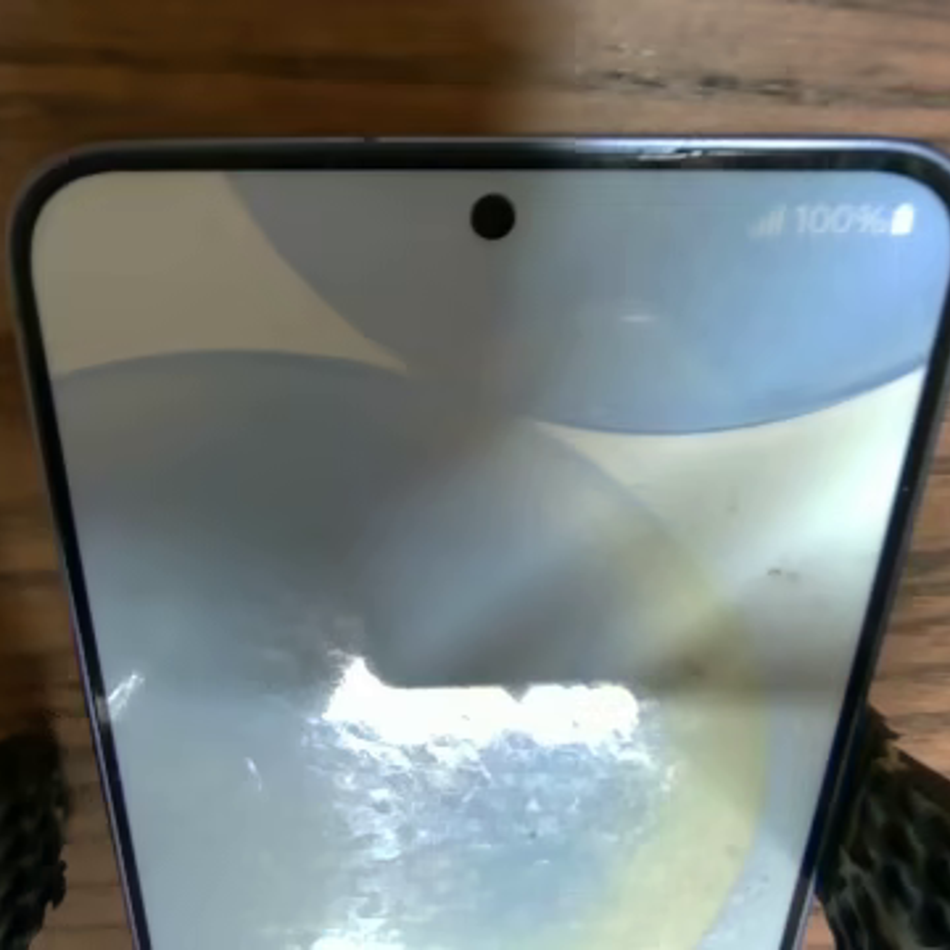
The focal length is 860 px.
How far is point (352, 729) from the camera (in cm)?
8.8
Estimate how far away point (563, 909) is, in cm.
9.8
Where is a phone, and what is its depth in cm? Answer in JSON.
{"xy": [486, 397], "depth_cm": 7.4}
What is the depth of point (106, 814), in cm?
9.8
